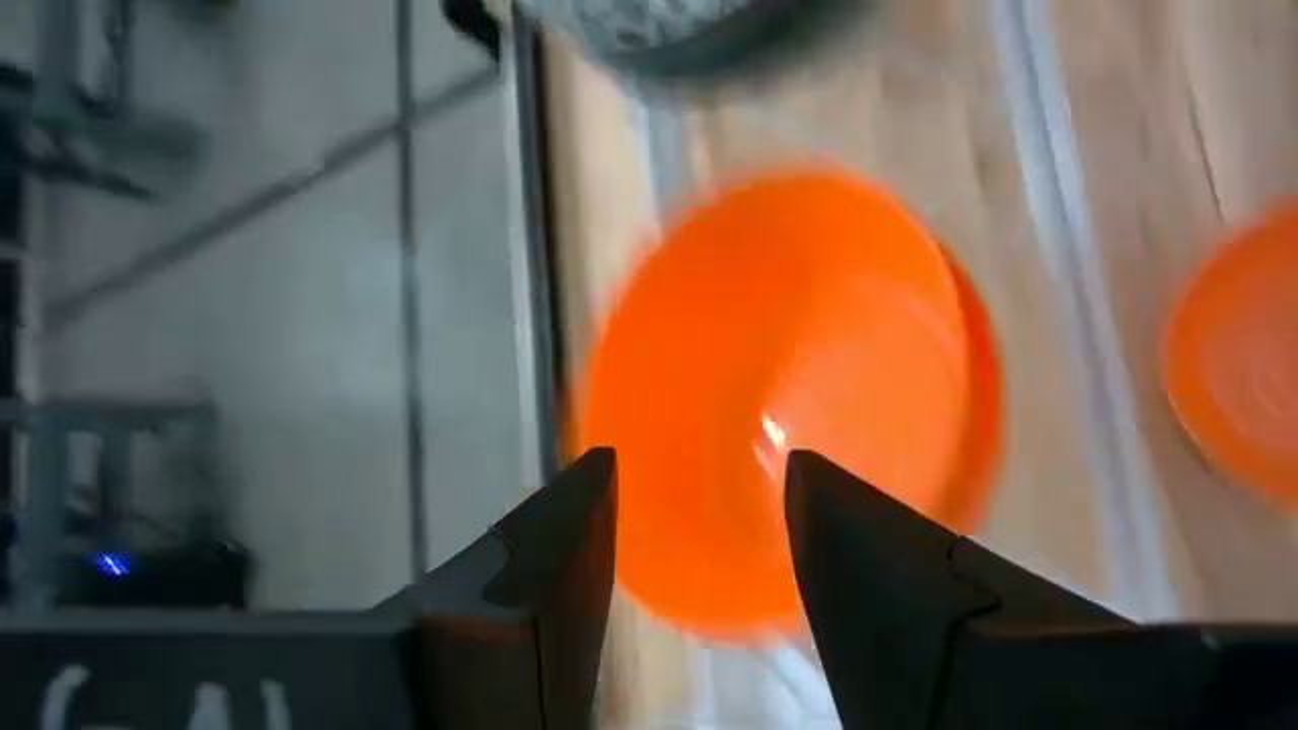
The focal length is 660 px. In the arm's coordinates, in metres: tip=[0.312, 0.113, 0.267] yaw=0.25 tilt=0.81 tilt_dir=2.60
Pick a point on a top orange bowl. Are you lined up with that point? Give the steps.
Top orange bowl: pixel (1232, 331)
Spot straight below the gripper: (1000, 496)
Error right in the image ~ 0.093 m
Error up in the image ~ 0.067 m
Image right, in the arm's axes = (cos(yaw), sin(yaw)) = (cos(0.25), sin(0.25)) = (0.969, 0.247)
Image up, in the arm's axes = (-sin(yaw), cos(yaw)) = (-0.247, 0.969)
Move = error right * image right + error up * image up = 0.093 * (0.969, 0.247) + 0.067 * (-0.247, 0.969) = (0.074, 0.088) m
Target = tip + move = (0.312, 0.113) + (0.074, 0.088) = (0.386, 0.201) m
Distance to move = sqrt(0.074**2 + 0.088**2) = 0.115 m
Lined up (within 0.02 m)? 0.115 >= 0.02, so no
